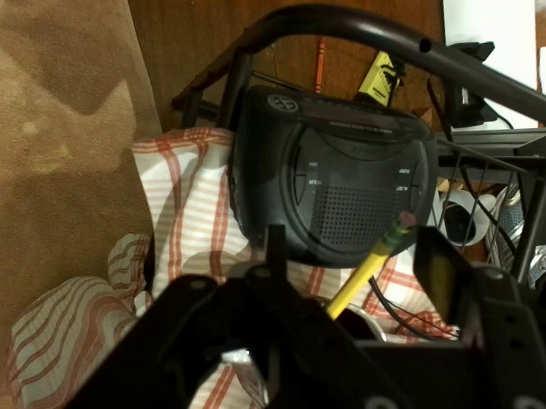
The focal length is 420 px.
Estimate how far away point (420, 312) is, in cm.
32.6
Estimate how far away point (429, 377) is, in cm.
8.6
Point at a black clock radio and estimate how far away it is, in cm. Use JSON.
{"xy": [333, 162], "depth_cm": 23.6}
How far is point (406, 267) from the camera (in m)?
0.315
